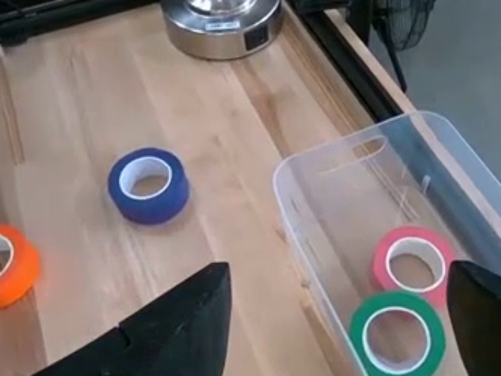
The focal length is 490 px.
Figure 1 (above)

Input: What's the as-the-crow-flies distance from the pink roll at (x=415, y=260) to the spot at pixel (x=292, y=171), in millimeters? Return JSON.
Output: {"result_mm": 116}
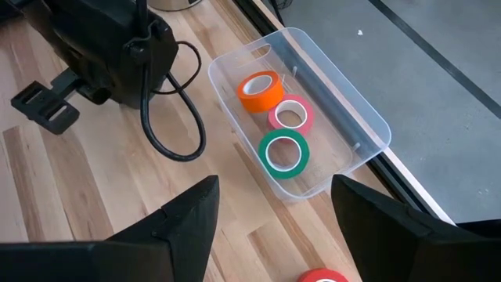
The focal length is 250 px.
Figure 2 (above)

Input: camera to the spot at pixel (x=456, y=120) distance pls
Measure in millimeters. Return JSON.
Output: {"result_mm": 1357}
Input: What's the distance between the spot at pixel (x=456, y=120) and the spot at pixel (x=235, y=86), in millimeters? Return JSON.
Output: {"result_mm": 1479}
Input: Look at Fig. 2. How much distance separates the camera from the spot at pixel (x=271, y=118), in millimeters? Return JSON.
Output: {"result_mm": 335}
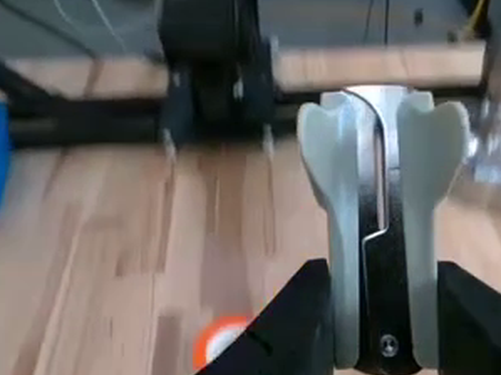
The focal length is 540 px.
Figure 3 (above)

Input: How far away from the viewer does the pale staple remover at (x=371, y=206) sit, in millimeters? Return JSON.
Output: {"result_mm": 101}
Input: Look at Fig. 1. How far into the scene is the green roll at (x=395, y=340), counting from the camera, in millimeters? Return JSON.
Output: {"result_mm": 325}
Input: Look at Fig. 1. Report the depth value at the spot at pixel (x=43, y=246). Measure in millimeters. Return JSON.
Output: {"result_mm": 409}
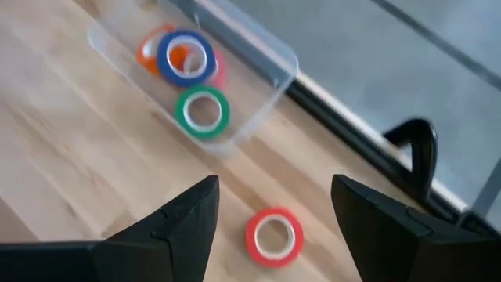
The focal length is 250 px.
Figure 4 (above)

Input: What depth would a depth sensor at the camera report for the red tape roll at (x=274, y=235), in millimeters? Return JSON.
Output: {"result_mm": 278}
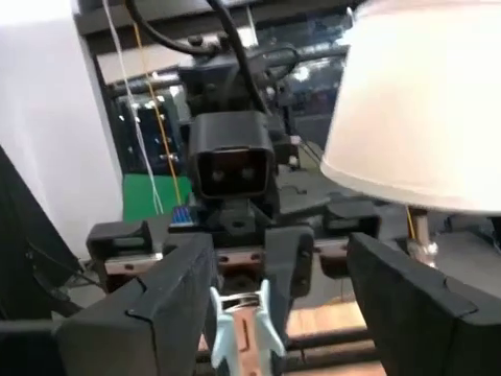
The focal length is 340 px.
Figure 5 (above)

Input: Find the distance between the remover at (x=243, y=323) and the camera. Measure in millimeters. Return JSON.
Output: {"result_mm": 147}
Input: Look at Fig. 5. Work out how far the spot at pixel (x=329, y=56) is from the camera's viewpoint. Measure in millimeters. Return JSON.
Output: {"result_mm": 3664}
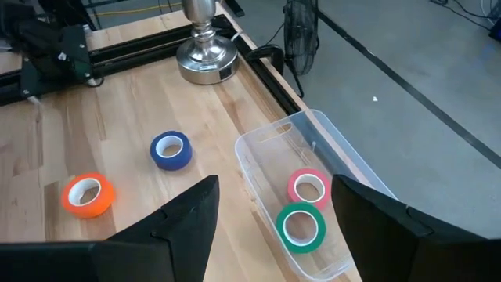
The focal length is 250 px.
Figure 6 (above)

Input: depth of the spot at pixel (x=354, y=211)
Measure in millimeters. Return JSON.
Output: {"result_mm": 86}
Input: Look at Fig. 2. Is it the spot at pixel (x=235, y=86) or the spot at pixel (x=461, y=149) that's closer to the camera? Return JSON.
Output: {"result": "spot at pixel (x=235, y=86)"}
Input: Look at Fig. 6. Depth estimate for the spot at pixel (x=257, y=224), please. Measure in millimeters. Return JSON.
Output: {"result_mm": 352}
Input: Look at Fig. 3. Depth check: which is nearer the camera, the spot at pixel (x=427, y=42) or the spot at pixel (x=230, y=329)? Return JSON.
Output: {"result": "spot at pixel (x=230, y=329)"}
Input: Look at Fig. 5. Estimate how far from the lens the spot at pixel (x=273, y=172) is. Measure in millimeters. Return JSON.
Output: {"result_mm": 213}
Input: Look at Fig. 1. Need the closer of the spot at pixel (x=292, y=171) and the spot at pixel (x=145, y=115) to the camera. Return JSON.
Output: {"result": "spot at pixel (x=292, y=171)"}
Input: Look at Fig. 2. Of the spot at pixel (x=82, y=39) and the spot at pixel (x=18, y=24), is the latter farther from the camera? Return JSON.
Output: {"result": true}
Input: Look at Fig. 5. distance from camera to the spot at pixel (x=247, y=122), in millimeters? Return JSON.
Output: {"result_mm": 210}
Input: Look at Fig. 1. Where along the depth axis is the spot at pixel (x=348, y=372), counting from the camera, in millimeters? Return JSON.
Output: {"result_mm": 329}
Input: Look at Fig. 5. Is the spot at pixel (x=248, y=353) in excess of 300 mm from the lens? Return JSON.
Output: {"result": false}
